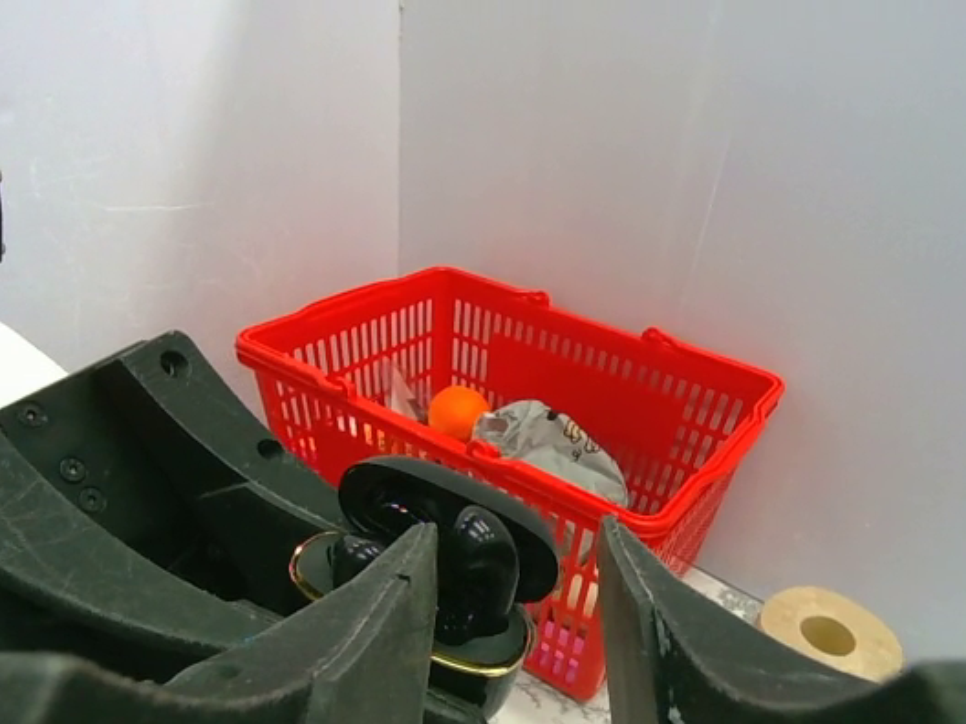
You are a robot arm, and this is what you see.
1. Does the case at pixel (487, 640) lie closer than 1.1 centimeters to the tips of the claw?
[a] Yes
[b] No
[b]
